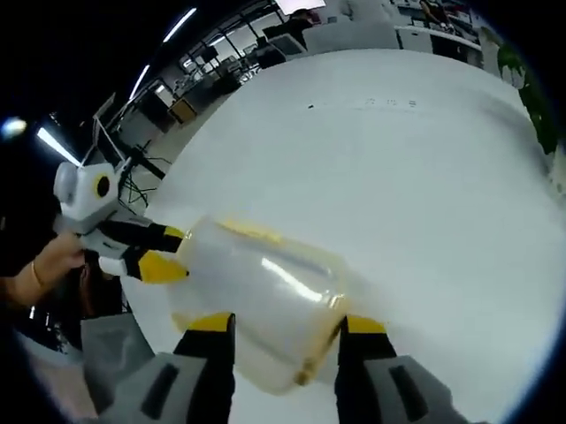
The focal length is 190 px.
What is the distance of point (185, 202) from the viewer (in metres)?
0.38

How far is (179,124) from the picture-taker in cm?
396.8

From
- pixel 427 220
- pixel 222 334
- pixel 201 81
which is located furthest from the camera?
pixel 201 81

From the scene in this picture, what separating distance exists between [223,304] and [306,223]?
0.15m

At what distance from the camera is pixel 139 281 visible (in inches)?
13.79

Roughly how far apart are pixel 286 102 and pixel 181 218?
0.37 meters

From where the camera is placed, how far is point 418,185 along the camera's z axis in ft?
0.57

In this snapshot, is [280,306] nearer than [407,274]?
No

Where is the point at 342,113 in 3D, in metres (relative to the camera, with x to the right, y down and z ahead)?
(0.108, -0.210, 0.286)

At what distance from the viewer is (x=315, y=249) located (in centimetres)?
20.0

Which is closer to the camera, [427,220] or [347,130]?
[427,220]

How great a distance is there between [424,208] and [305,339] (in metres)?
0.19

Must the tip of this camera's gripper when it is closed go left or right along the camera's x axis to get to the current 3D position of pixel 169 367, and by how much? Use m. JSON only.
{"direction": "left", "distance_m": 0.054}

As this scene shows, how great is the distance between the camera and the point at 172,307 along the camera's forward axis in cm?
25.9

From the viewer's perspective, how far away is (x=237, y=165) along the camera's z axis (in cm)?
34.3

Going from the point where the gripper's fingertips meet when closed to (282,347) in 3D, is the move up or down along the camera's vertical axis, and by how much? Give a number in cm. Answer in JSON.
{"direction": "down", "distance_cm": 6.7}

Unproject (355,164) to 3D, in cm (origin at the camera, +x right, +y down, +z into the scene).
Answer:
(9.5, -8.3, 22.5)

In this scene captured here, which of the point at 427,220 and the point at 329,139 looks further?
the point at 329,139

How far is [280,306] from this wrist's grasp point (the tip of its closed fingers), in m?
0.06

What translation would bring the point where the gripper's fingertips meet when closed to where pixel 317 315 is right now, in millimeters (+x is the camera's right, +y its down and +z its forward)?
(19, 29, 32)

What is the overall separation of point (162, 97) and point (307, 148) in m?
5.95

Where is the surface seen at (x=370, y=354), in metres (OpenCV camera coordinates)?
(0.036, 0.054, 0.058)

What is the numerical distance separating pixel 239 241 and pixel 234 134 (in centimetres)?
31.5

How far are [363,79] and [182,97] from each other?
4.46m

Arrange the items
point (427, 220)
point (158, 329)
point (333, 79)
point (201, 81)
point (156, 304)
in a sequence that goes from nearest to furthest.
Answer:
1. point (427, 220)
2. point (158, 329)
3. point (156, 304)
4. point (333, 79)
5. point (201, 81)

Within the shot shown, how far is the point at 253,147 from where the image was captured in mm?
348

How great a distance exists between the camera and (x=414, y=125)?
209 mm
